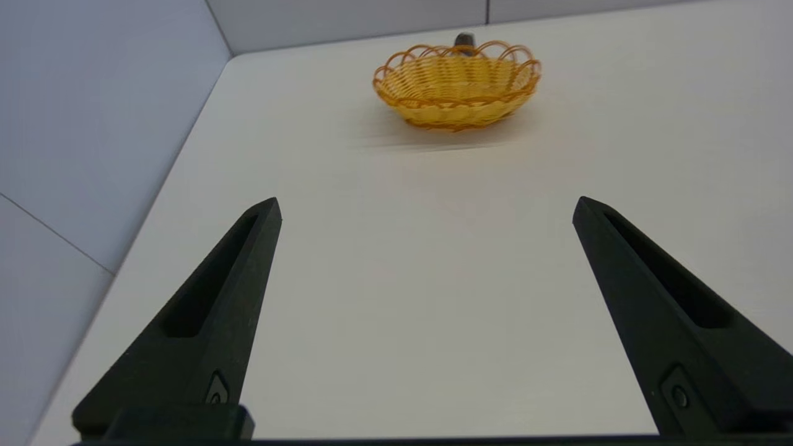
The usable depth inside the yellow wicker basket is 4.0 centimetres.
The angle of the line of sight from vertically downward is 40°.
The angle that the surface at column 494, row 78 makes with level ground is 52°.
